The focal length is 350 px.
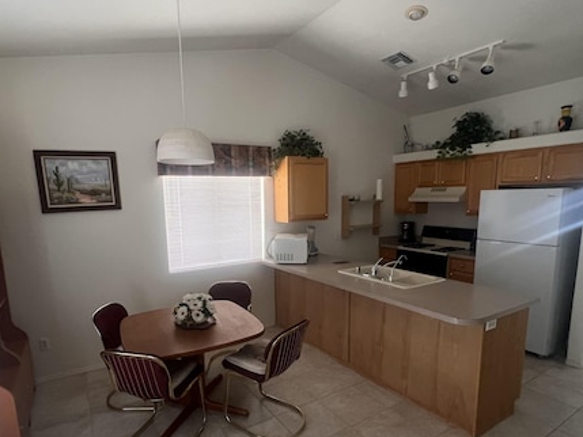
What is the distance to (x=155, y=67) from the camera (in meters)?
3.36

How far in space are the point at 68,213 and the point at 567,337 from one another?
16.2 ft

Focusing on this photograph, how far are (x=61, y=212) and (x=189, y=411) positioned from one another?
200cm

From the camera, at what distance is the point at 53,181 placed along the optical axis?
2918 mm

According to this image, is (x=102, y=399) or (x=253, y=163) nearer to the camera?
(x=102, y=399)

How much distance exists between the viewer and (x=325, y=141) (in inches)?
176

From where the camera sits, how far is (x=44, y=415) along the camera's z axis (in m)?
2.41

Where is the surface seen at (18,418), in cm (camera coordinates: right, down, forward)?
(-162, 119, 189)

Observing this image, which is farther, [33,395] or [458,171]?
[458,171]

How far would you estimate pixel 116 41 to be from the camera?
115 inches

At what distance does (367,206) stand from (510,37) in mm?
2321

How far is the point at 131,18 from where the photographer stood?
2.55m

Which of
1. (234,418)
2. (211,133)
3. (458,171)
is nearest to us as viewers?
(234,418)

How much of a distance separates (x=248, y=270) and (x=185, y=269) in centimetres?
73

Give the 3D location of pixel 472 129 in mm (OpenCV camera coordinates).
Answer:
(2047, -978, 4221)

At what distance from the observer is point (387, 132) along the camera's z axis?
5.01 m

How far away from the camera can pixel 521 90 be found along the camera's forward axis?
4.11 m

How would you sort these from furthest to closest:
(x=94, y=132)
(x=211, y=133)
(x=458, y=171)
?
1. (x=458, y=171)
2. (x=211, y=133)
3. (x=94, y=132)

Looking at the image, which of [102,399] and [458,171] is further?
[458,171]

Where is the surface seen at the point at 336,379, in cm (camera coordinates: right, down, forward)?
(39, 144, 298)

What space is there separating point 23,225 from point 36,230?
0.09 m

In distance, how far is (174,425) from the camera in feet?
7.44

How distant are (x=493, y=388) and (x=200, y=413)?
6.85 feet
